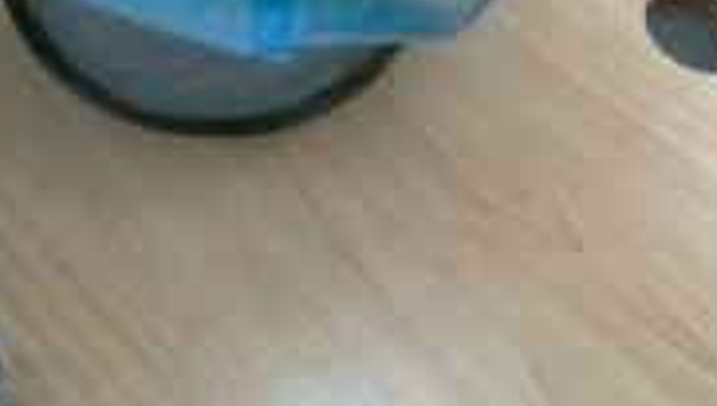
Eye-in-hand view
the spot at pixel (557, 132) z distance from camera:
35.9 cm
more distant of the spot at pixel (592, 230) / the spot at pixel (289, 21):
The spot at pixel (592, 230)
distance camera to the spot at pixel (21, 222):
30.6 cm
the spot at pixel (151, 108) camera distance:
32.0 cm
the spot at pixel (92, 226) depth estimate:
30.9 cm
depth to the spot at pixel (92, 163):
32.0 cm
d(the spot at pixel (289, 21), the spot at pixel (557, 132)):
16.5 cm
